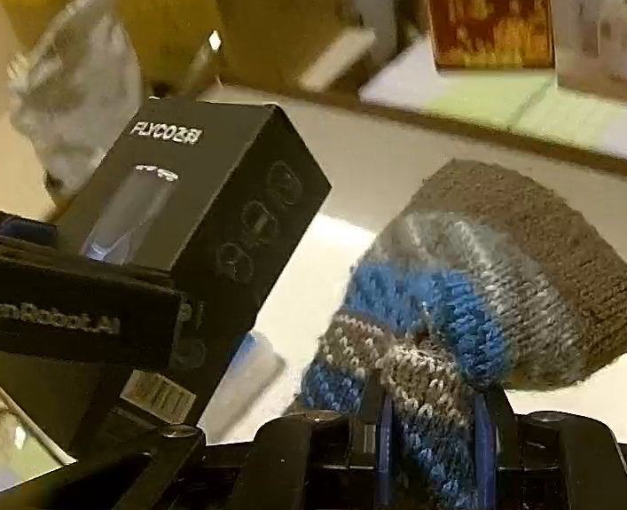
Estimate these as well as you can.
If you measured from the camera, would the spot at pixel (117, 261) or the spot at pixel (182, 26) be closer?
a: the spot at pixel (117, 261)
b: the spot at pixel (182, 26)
a
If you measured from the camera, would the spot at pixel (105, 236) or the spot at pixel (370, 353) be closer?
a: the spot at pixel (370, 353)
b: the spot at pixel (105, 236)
a
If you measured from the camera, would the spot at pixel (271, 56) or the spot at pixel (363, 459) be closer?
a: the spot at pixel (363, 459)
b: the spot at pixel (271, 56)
a
